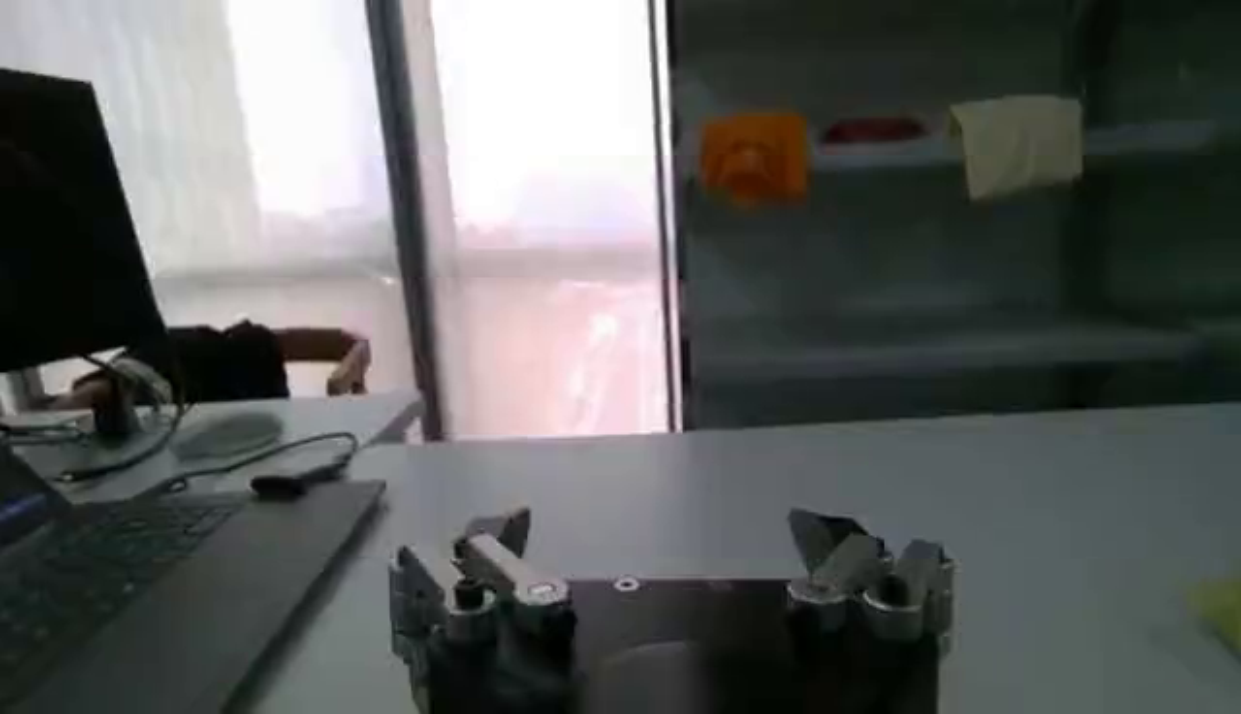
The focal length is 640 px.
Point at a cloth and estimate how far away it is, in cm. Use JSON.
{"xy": [1018, 130], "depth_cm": 106.7}
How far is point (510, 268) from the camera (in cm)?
174.3
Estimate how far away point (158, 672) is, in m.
0.306
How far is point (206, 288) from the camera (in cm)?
183.2
